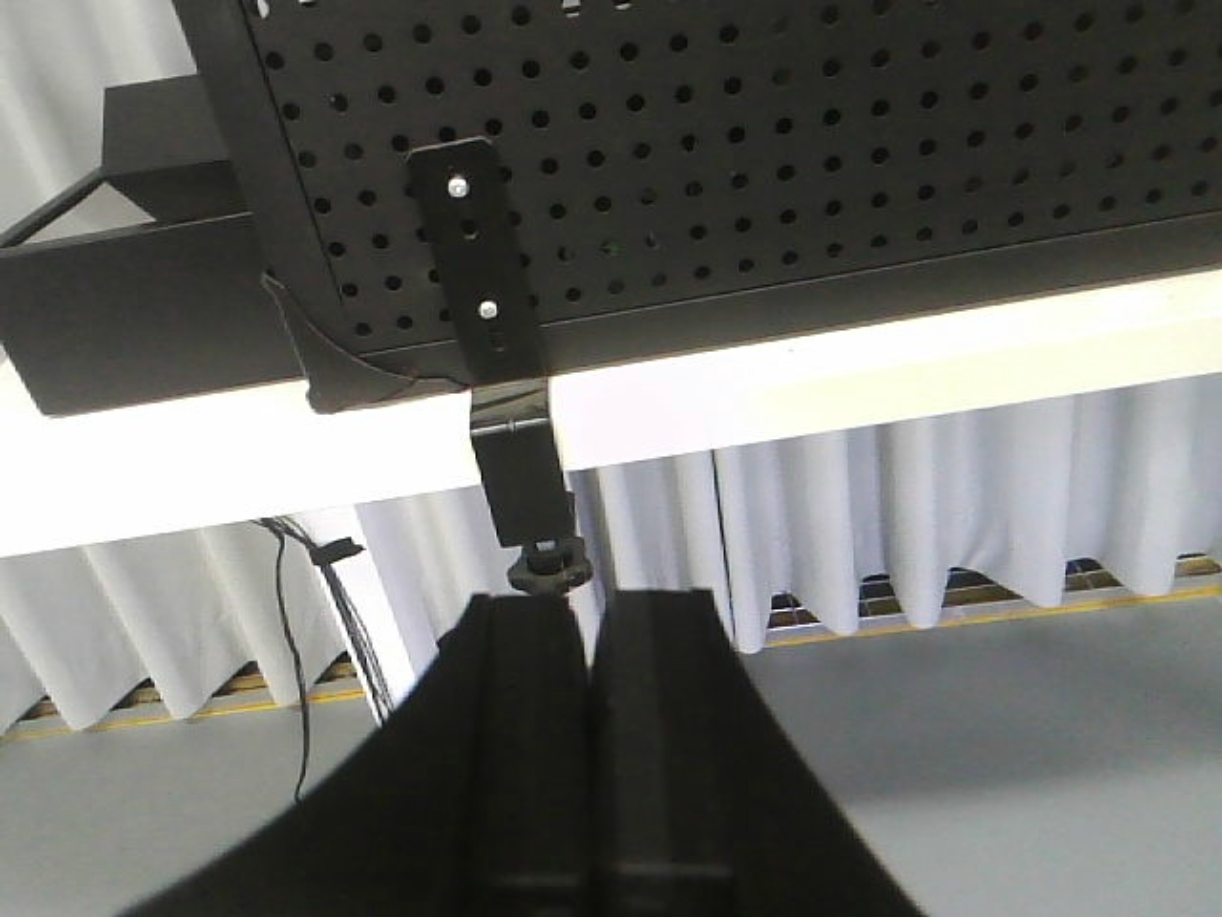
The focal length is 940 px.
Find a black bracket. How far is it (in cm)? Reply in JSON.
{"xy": [455, 176], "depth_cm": 32.0}
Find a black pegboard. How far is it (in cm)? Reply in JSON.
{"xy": [694, 148], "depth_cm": 31.9}
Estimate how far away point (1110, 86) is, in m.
0.312
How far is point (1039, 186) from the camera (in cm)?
32.9
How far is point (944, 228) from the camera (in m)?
0.337
